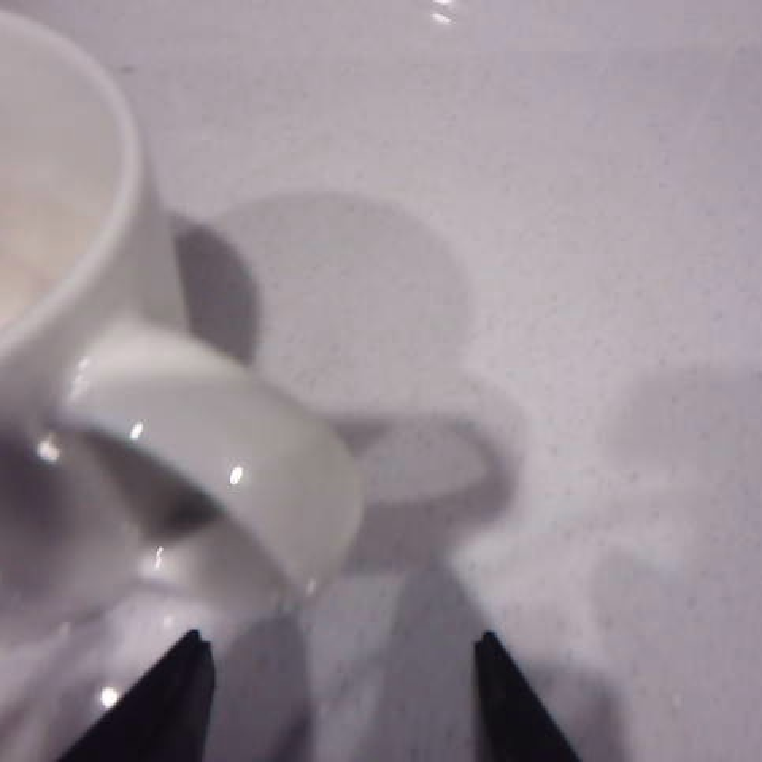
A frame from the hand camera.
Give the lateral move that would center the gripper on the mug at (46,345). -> That's 3.5 cm left.
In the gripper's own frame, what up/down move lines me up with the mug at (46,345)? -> The gripper should go 4.0 cm up.
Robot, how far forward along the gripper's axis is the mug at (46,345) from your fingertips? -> Looks like 1.3 cm.
